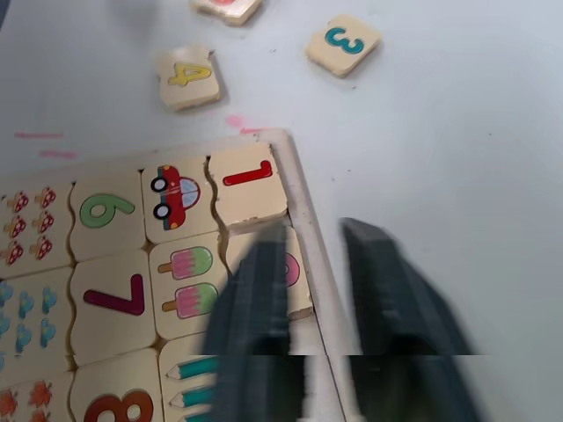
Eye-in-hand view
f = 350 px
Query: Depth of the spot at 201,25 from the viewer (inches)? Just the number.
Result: 7.2
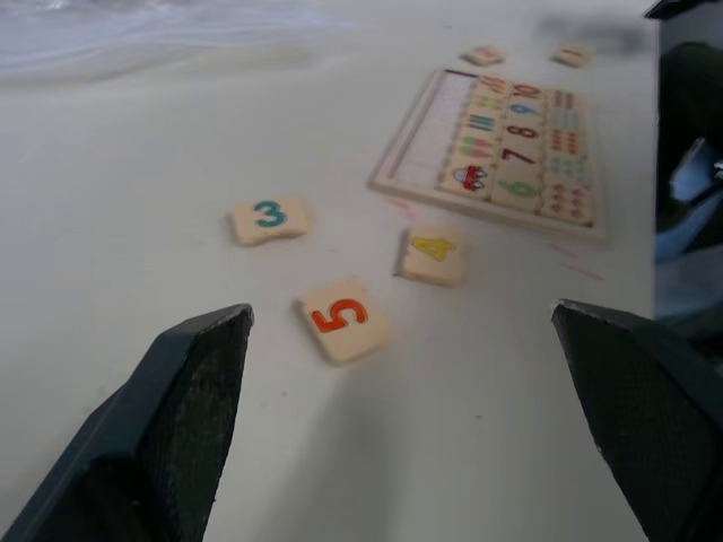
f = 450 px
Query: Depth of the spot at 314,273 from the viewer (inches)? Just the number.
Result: 8.0
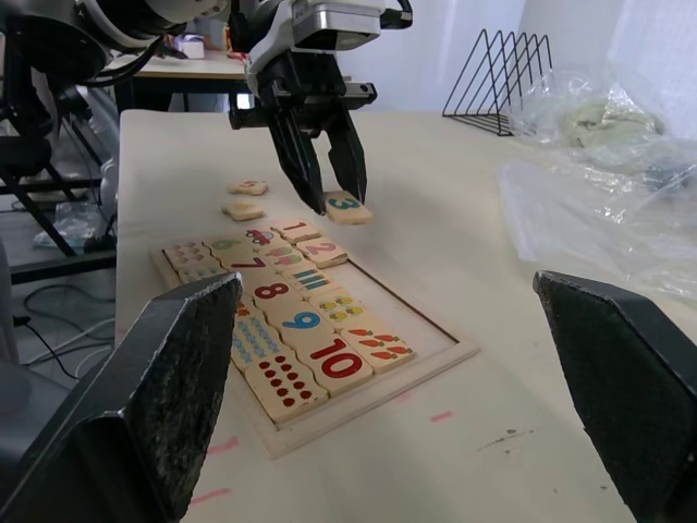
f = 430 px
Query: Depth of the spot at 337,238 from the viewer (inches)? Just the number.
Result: 13.8
